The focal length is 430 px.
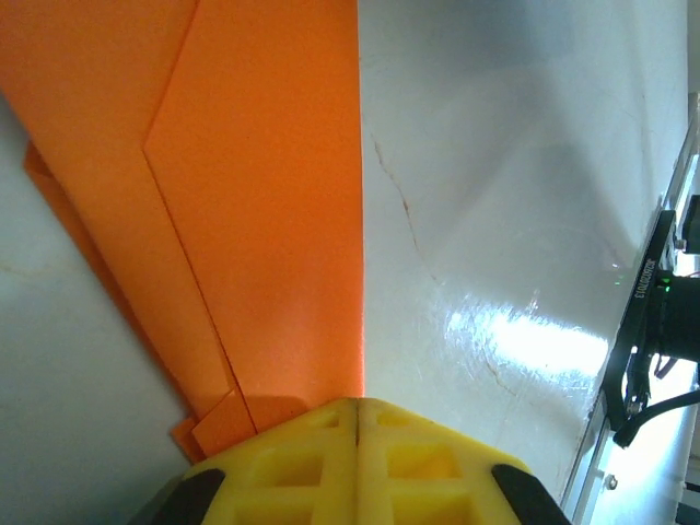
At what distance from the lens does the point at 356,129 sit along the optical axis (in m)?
0.089

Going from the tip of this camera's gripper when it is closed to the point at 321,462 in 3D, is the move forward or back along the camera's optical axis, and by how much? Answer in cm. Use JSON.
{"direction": "back", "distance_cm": 2.4}

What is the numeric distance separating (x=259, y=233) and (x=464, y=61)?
85 millimetres

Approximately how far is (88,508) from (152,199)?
44 mm

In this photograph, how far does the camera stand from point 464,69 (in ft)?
0.398

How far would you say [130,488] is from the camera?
0.064 m

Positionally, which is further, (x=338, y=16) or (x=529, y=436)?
(x=529, y=436)

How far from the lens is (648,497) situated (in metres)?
0.429

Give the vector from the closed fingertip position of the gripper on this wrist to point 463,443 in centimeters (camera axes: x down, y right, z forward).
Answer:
(-0.5, 1.7, -2.3)

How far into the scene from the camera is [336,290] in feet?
0.291

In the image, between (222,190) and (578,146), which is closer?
(222,190)

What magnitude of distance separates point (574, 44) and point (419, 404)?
16.8cm

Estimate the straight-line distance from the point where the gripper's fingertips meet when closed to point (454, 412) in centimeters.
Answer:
5.1

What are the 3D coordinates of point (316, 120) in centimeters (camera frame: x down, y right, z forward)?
(-2.7, -0.6, 8.1)

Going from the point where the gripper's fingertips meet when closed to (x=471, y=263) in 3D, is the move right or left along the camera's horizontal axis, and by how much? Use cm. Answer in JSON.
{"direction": "right", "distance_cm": 3.6}

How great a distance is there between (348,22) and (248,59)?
26 mm

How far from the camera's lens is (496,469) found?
0.205 feet

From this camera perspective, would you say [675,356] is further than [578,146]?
Yes

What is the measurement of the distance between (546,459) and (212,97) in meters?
0.212

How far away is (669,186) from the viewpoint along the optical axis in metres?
0.388

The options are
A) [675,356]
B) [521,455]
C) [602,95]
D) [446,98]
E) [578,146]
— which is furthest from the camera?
[675,356]

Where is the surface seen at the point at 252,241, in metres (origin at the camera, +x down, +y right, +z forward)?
(-0.004, -0.017, 0.074)

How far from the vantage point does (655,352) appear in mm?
315

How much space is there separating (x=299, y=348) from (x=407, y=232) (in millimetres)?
42

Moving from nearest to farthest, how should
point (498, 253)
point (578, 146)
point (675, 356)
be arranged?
point (498, 253), point (578, 146), point (675, 356)

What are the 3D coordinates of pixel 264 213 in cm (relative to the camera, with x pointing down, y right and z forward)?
(-0.8, -1.5, 7.5)

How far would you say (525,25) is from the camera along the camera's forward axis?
14.8cm
